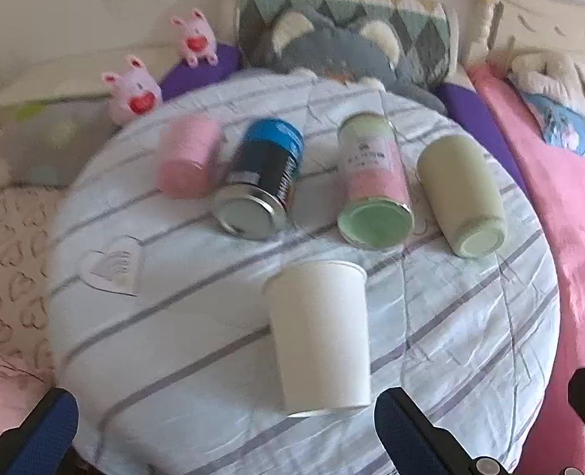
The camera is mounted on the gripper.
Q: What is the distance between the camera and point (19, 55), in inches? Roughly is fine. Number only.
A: 51
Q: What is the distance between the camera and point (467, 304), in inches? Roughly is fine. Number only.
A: 11
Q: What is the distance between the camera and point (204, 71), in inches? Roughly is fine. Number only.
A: 35
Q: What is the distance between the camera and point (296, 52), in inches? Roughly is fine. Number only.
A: 36
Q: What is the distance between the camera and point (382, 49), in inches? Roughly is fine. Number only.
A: 36
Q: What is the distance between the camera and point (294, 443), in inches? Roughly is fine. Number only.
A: 8
